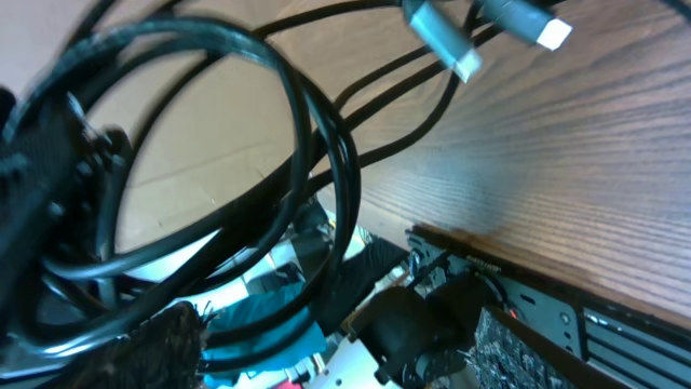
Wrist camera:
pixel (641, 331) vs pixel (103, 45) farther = pixel (641, 331)
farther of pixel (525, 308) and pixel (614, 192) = pixel (525, 308)
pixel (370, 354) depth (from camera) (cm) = 30.9
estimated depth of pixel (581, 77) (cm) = 23.4
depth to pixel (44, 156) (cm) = 8.8
